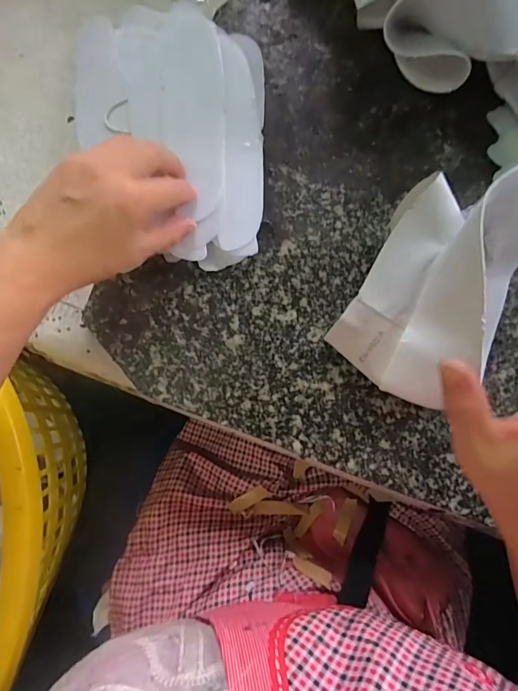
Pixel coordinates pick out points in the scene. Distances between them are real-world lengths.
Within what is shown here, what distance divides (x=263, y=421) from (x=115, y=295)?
0.476ft

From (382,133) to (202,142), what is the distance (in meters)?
0.15

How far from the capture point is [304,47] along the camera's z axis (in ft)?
1.08

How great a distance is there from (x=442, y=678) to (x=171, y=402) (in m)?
0.22

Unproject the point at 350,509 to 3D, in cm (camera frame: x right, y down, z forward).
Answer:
(8.9, 15.8, 40.5)

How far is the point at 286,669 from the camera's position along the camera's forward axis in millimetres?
211

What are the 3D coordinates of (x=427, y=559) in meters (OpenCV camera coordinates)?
(0.159, 0.200, 0.394)

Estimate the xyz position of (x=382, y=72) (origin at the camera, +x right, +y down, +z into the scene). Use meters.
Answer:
(0.104, -0.229, 0.329)

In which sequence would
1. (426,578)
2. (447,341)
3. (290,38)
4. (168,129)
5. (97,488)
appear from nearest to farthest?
(447,341) → (168,129) → (290,38) → (426,578) → (97,488)

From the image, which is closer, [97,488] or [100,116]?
[100,116]

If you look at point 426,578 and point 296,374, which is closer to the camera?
point 296,374

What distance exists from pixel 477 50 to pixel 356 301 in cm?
18.6

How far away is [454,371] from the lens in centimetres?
19.6

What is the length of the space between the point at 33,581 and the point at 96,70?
1.238 ft

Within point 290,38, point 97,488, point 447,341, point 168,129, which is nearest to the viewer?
point 447,341

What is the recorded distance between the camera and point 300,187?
0.32m

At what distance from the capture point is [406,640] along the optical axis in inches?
9.40

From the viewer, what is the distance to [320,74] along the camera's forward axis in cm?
32.8

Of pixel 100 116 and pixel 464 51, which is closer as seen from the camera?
pixel 464 51

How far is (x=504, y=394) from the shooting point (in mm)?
315

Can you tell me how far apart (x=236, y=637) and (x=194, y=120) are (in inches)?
12.87

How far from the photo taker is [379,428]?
0.31 m

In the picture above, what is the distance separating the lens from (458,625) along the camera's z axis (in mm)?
414
